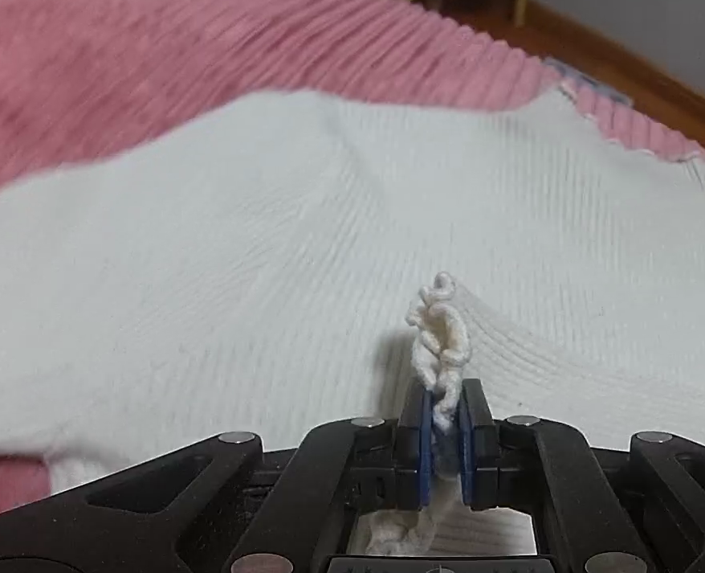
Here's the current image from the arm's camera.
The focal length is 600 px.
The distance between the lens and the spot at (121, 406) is 156 mm.
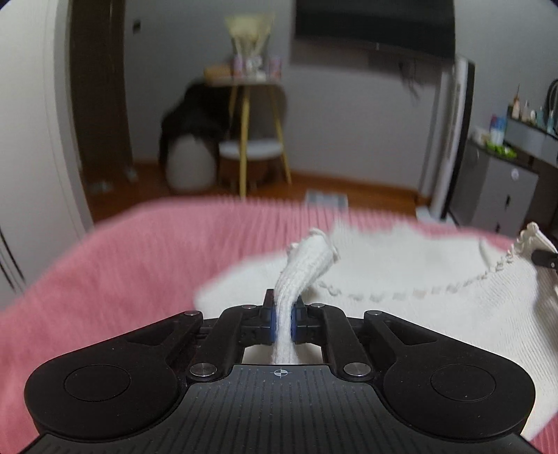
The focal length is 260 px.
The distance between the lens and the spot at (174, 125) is 1387 mm.
